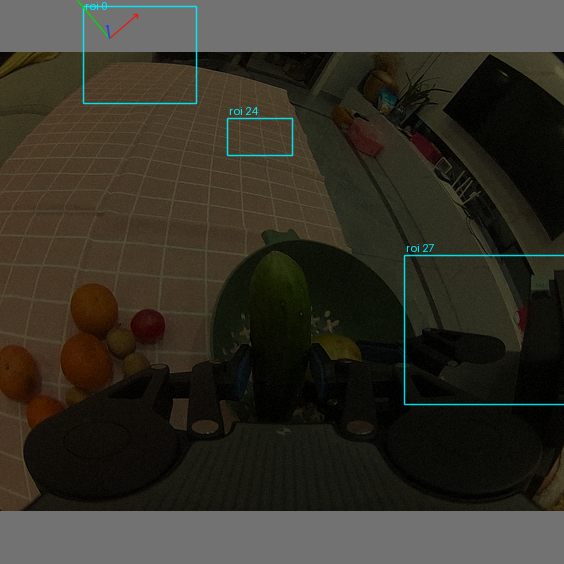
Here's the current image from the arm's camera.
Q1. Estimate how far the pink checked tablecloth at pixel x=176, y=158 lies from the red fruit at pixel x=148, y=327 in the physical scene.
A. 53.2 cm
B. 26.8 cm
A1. B. 26.8 cm

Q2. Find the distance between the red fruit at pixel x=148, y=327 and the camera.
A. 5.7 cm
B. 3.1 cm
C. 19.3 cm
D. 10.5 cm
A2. C. 19.3 cm

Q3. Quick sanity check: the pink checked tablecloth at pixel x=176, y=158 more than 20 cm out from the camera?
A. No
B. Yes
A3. B. Yes

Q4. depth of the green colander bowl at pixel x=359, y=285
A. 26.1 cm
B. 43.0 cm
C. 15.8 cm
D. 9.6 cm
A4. A. 26.1 cm

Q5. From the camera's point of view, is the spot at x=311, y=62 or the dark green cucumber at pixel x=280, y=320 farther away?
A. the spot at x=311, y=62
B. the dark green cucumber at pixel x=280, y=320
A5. A. the spot at x=311, y=62

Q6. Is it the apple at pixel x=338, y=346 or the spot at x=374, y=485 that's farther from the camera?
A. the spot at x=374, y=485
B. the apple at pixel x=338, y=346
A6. B. the apple at pixel x=338, y=346

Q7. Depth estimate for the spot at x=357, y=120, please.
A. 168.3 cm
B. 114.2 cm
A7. A. 168.3 cm

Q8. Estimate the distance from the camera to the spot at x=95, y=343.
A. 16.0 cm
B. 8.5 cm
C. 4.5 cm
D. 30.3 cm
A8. A. 16.0 cm

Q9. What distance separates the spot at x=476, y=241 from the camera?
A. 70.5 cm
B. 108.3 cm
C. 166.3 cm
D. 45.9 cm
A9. B. 108.3 cm

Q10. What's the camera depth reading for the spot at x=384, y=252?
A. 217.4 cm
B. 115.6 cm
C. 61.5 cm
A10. B. 115.6 cm

